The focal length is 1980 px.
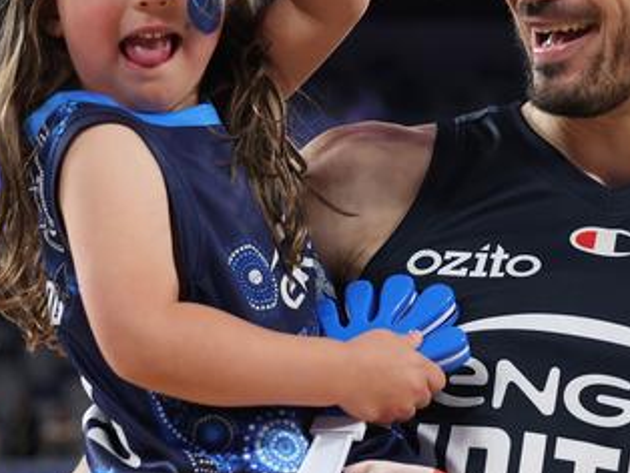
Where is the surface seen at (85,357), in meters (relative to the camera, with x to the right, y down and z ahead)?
(-0.23, 0.12, 2.02)

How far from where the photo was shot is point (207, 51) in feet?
6.81

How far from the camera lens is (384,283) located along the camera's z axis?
221 cm

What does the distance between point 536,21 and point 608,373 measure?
41 centimetres

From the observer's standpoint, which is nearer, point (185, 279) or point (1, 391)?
point (185, 279)

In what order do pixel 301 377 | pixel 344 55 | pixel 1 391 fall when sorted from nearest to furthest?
pixel 301 377 < pixel 1 391 < pixel 344 55

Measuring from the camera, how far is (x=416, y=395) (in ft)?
6.60

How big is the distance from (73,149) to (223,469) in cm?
35

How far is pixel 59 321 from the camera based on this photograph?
6.69 ft

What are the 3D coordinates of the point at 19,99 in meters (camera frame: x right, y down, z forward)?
(-0.32, -0.15, 2.12)

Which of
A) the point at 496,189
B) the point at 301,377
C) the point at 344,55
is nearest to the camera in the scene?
the point at 301,377

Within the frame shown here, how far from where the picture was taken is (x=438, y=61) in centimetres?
1849

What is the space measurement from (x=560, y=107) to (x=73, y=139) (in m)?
0.59

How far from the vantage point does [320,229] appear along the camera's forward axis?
2311 millimetres

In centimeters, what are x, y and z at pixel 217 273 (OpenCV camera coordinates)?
(-10, 4, 199)

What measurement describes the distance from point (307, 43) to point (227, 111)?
151 mm

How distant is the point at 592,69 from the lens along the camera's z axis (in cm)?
225

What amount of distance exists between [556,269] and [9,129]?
63 cm

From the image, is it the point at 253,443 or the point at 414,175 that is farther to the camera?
the point at 414,175

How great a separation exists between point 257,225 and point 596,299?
41 centimetres

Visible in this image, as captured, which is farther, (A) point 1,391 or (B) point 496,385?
(A) point 1,391

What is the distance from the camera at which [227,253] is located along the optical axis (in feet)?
6.56

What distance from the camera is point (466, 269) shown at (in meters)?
2.25
